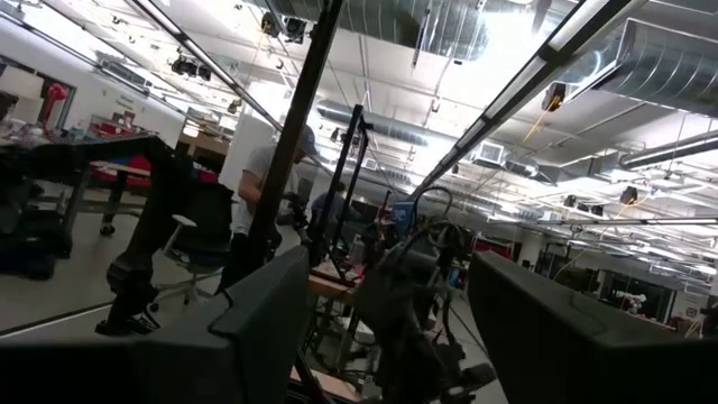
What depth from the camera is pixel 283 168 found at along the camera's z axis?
0.763m

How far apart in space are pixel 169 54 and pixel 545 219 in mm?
6309

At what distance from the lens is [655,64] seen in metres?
2.306

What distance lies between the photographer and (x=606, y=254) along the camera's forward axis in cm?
558.4

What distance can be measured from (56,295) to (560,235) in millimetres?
6307

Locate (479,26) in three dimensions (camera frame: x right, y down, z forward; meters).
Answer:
(0.814, -1.149, 2.414)

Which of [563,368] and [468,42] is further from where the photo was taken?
[468,42]

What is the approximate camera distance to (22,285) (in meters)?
2.724

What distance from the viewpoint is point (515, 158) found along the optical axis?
216.24 inches

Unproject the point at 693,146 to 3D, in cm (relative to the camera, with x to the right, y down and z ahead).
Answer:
(322.6, -50.5, 346.8)

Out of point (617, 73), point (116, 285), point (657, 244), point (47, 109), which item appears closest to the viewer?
point (116, 285)

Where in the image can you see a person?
(256, 168)

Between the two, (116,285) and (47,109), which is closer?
(116,285)

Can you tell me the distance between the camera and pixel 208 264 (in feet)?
10.763

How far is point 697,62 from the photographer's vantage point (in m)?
2.256

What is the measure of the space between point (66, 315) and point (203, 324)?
10.667 ft

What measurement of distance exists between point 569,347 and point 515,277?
2.1 cm

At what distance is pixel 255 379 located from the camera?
0.213 ft
